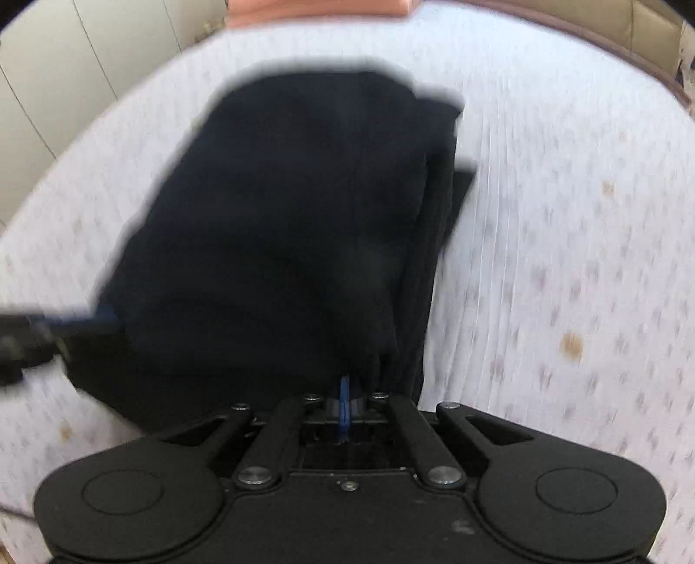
1. Tell me the distance from the viewpoint to the surface at x=235, y=93. Answer in a sentence.
It's roughly 17.0 cm from the lens.
2. Find the depth of the surface at x=204, y=129. Tell me briefly.
17.1 cm, roughly.
3. What's the camera depth reading for the surface at x=541, y=74? Answer in a sentence.
That's 42.8 cm.
4. Estimate the camera's range to the surface at x=215, y=251. Answer in a sentence.
Its depth is about 14.4 cm.
5. Tell me the distance from the viewpoint to the surface at x=425, y=453. Tell me briefly.
Roughly 6.2 cm from the viewpoint.
6. Which one's further back, the surface at x=297, y=242 or the surface at x=574, y=283? Answer in a sentence.
The surface at x=574, y=283 is further away.
